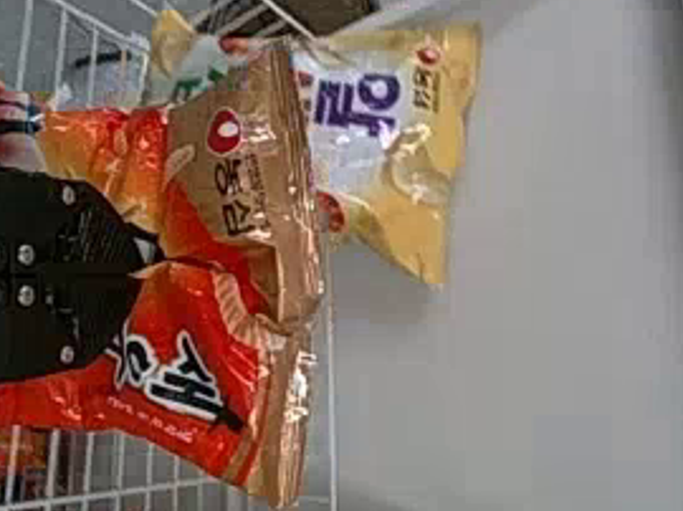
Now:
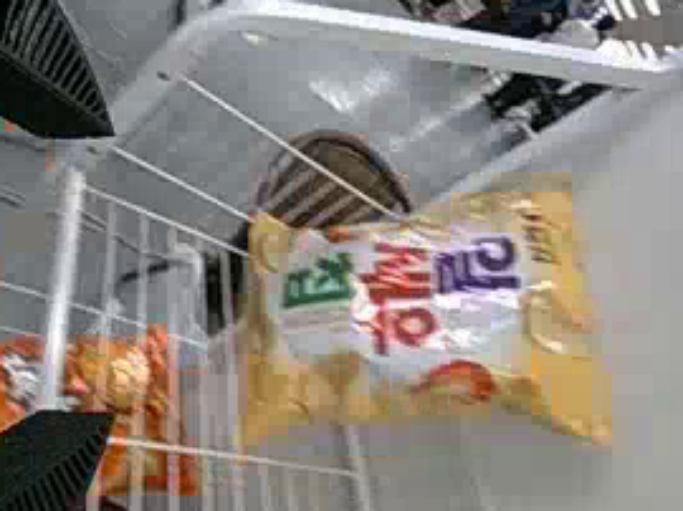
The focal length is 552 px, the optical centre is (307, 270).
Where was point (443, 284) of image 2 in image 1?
[321, 114]
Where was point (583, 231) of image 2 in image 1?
[478, 83]
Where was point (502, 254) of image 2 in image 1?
[385, 93]
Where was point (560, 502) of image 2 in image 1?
[389, 326]
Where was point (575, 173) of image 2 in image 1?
[484, 22]
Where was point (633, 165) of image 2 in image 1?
[543, 21]
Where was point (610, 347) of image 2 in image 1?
[467, 200]
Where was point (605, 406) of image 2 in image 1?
[443, 251]
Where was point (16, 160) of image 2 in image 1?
out of view
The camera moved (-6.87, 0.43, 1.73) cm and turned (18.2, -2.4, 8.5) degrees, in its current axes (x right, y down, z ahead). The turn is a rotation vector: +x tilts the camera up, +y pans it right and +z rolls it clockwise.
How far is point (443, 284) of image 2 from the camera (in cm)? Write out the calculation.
Match in image 1: (321, 114)
Lens distortion: small
With the camera's turn undone = (321, 114) rotated by (-18.2, 2.4, -8.5) degrees = (334, 291)
Disparity in x = 334 − 443 = -109 px
Pixels from centre = 334 − 307 = 27 px
Depth = (focal length × move right − pixels from centre × move ahead) / disparity = (552 × (-6.87) − 27 × 1.73) / (-109) = (-3792.24 − 46.71) / (-109) = -3838.95 / (-109) = 35.2 cm
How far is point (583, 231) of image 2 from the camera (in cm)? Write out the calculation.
Match in image 1: (478, 83)
Lens distortion: small
With the camera's turn undone = (478, 83) rotated by (-18.2, 2.4, -8.5) degrees = (477, 240)
Disparity in x = 477 − 583 = -106 px
Pixels from centre = 477 − 307 = 170 px
Depth = (focal length × move right − pixels from centre × move ahead) / disparity = (552 × (-6.87) − 170 × 1.73) / (-106) = (-3792.24 − 294.1) / (-106) = -4086.34 / (-106) = 38.6 cm
